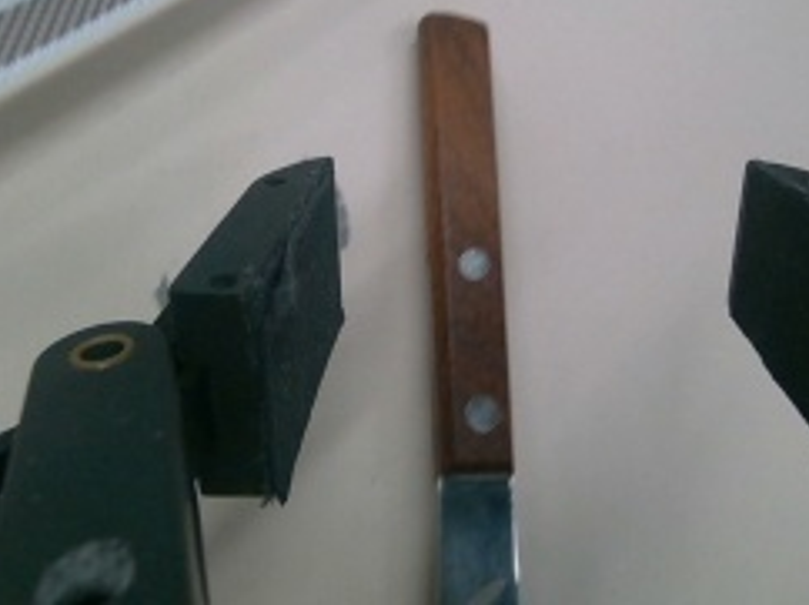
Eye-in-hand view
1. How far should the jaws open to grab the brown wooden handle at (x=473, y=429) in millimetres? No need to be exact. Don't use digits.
Fourteen millimetres
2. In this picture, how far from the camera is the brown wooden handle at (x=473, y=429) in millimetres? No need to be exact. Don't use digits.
One hundred twenty-five millimetres
